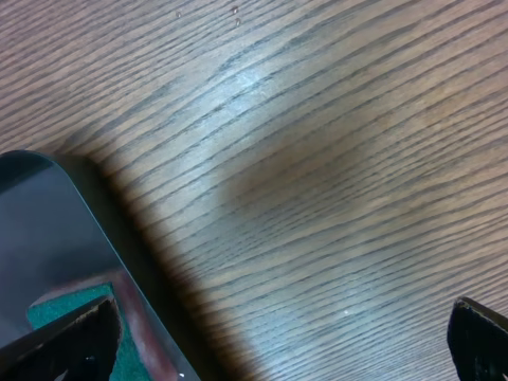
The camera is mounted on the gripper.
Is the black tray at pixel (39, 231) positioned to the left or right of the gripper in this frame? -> Left, judging by the image.
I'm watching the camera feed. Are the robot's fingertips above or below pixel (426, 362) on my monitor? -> In the 2D image, the robot's fingertips are above pixel (426, 362).
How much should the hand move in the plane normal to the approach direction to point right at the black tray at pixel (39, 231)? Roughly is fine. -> The gripper should go 16 cm to the left and 4 cm down.
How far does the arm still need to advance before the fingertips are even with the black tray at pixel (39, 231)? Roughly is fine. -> About 11 cm along the axis.
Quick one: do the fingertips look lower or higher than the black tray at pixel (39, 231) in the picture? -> In the picture, the fingertips appear lower than the black tray at pixel (39, 231).
